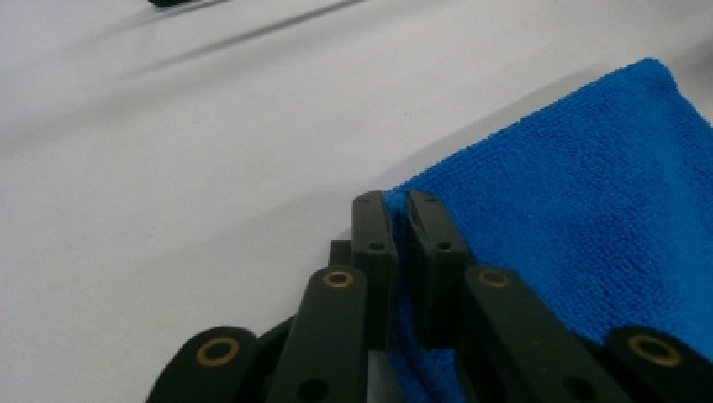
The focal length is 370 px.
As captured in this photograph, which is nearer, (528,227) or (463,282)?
(463,282)

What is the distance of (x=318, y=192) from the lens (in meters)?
0.118

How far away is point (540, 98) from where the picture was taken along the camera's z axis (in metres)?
0.151

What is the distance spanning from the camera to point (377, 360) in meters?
0.085

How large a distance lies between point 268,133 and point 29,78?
7.7cm

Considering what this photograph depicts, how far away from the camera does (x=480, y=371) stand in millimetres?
65

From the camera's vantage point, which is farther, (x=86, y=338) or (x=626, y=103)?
(x=626, y=103)

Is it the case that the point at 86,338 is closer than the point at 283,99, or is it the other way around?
the point at 86,338

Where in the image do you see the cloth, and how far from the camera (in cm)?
(589,209), 10.8 cm

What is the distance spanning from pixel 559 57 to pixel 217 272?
166 mm

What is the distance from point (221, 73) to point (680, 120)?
0.563 feet

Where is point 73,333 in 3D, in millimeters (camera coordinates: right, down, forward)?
(-73, 34, 92)

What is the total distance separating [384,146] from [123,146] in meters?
0.084

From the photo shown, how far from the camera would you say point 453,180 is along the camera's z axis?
0.340ft

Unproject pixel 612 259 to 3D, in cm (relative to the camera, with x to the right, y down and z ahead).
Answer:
(7.2, 1.6, 10.1)

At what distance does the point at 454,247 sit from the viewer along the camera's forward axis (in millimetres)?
73

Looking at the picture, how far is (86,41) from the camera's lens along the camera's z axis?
124mm

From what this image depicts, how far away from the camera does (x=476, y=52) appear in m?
0.154
